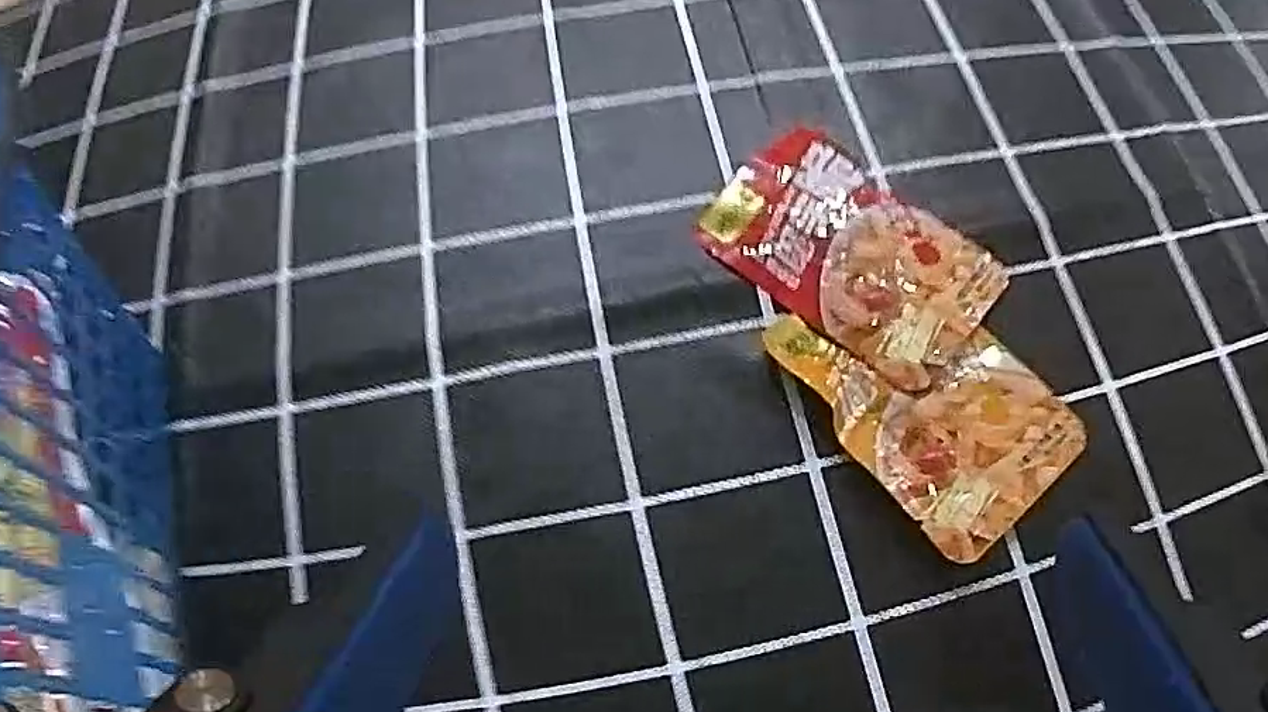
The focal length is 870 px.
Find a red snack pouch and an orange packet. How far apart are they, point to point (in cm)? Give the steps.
Red snack pouch: pixel (866, 267), depth ≈ 26.5 cm
Orange packet: pixel (968, 451), depth ≈ 24.1 cm
Gap across the image ≈ 6.0 cm
Depth gap = 26.5 - 24.1 = 2.4 cm
Distance = sqrt(gap across the image^2 + depth gap^2) = sqrt(6.0^2 + 2.4^2) = 6.5 cm
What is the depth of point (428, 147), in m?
0.28
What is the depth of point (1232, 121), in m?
0.33
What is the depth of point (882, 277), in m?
0.26
